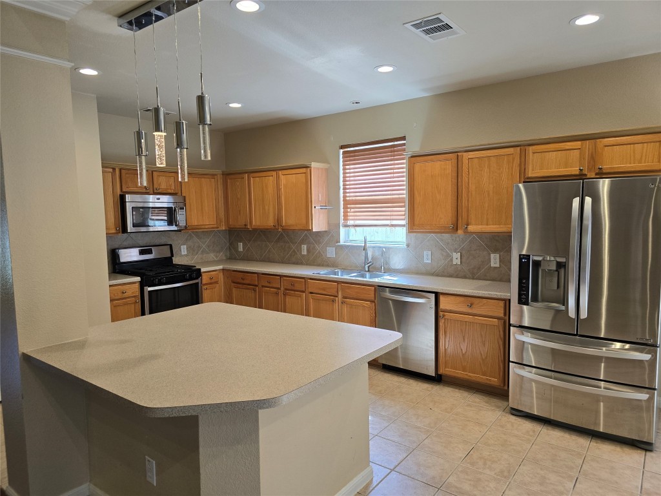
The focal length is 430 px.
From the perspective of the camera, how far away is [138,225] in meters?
4.61

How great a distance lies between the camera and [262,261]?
19.0 feet

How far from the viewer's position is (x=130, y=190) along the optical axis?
457 centimetres

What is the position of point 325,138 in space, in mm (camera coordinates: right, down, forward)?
(-56, -1255, 4980)

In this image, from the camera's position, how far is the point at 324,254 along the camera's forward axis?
5160 millimetres

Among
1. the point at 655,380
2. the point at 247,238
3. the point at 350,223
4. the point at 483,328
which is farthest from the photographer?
the point at 247,238

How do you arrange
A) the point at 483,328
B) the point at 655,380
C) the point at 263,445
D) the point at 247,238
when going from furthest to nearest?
the point at 247,238
the point at 483,328
the point at 655,380
the point at 263,445

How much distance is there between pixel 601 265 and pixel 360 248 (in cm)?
248

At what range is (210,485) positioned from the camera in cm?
177

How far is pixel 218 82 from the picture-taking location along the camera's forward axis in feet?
11.8

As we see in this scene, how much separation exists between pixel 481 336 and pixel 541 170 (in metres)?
1.38

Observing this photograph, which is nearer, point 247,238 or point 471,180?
point 471,180

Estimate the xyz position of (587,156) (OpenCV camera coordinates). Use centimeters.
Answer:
(182, -64, 306)

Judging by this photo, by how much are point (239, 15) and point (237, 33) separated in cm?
23

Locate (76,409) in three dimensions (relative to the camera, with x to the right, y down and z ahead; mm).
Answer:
(-1343, 851, 2295)

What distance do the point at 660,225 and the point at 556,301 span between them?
779 millimetres

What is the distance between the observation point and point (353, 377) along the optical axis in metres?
2.31

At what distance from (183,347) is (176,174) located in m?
3.38

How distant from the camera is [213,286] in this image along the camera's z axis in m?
5.21

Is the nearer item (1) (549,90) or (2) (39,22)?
(2) (39,22)

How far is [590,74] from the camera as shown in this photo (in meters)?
3.34

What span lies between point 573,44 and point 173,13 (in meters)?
2.53

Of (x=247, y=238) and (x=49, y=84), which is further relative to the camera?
(x=247, y=238)
